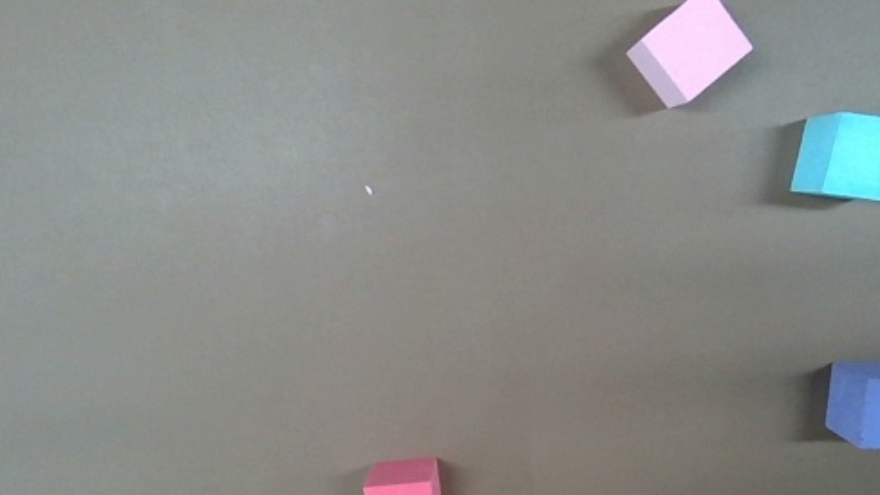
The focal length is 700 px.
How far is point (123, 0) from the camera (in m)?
0.585
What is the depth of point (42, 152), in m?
0.615
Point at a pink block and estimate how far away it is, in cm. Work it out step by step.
Position in the image: (698, 42)
Endpoints: (666, 19), (715, 79)
Span in pixels = sqrt((715 - 666)**2 + (79 - 19)**2) = 77 px
Real span ~ 5.8 cm
Depth = focal length * real span / span in pixels = 700 * 5.8 / 77 = 52.7 cm
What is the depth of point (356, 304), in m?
0.637
